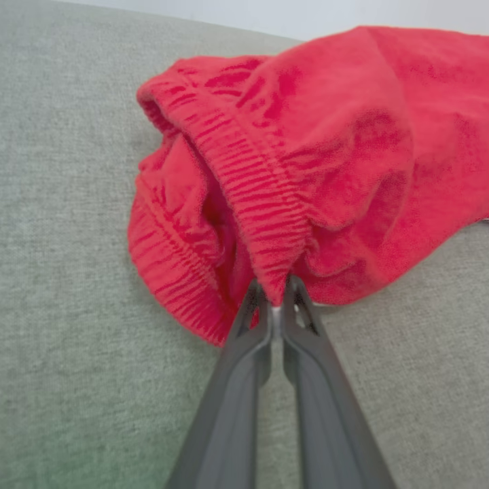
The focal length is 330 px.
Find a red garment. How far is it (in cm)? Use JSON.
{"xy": [348, 147], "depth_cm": 10.0}
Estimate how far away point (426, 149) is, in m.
0.130
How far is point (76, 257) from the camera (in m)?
0.108
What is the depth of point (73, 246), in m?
0.110
